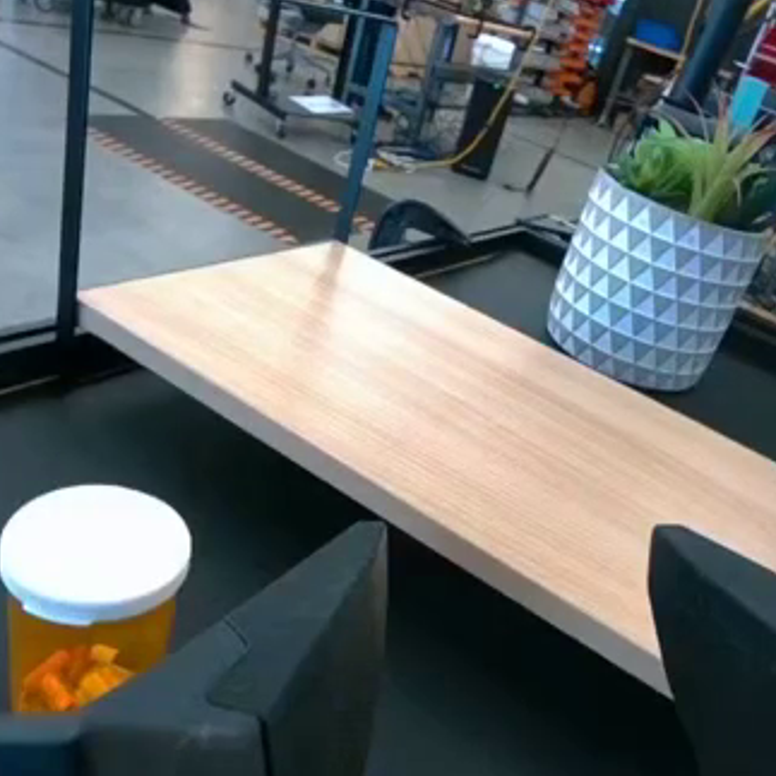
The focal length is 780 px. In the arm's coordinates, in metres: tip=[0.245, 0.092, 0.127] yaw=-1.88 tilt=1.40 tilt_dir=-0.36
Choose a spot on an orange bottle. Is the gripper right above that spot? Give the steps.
Orange bottle: pixel (92, 599)
Spot straight below the gripper: below the image
Error right in the image: about -0.075 m
Error up in the image: about 0.048 m
Image right, in the arm's axes = (cos(yaw), sin(yaw)) = (cos(-1.88), sin(-1.88)) = (-0.304, -0.953)
Image up, in the arm's axes = (-sin(yaw), cos(yaw)) = (0.953, -0.304)
Move = error right * image right + error up * image up = -0.075 * (-0.304, -0.953) + 0.048 * (0.953, -0.304) = (0.069, 0.057) m
Goal = tip + move = (0.245, 0.092) + (0.069, 0.057) = (0.314, 0.149) m
Distance to move = sqrt(0.069^2 + 0.057^2) = 0.089 m
Lined up (within 0.02 m)? 0.089 >= 0.02, so no
